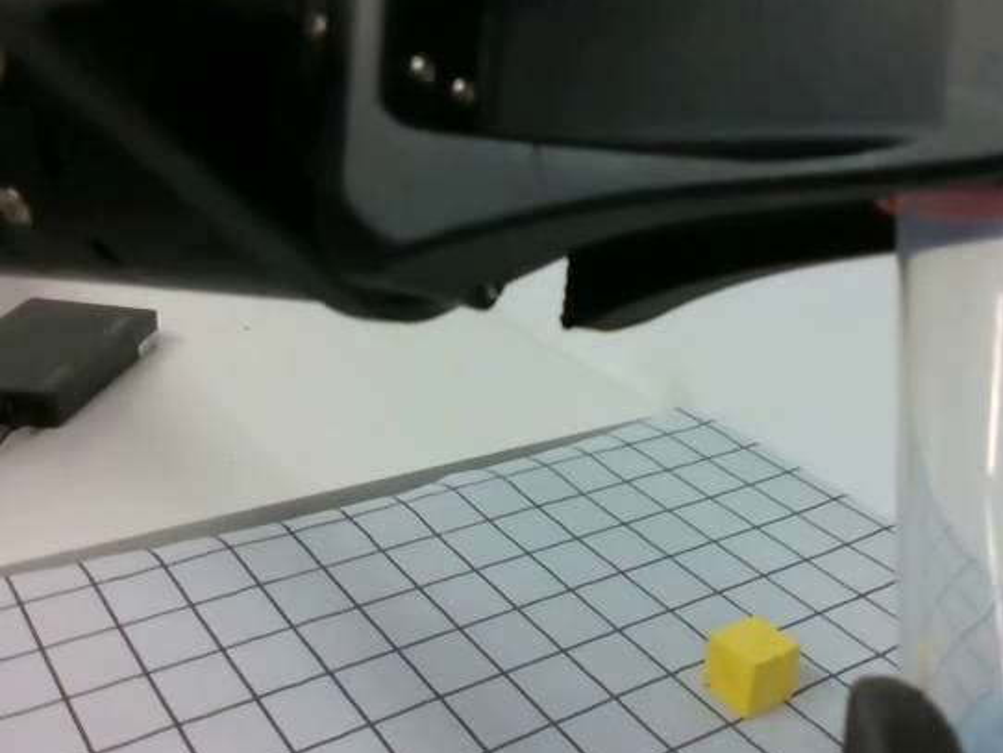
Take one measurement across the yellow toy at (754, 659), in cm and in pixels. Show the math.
Actual size ≈ 4.6 cm
Opposite edges: (722, 700), (778, 631)
Apparent size = √((778 - 722)² + (700 - 631)²) = 89 px
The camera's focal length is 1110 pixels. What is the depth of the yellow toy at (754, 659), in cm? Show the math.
Distance from the camera = focal length · actual size / apparent size = 1110 · 4.6 / 89 = 57.4 cm
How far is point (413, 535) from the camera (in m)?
0.70
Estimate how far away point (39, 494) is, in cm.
72.1
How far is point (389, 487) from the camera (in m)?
0.77
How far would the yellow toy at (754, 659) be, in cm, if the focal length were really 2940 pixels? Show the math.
Distance from the camera = focal length · actual size / apparent size = 2940 · 4.6 / 89 = 152.0 cm
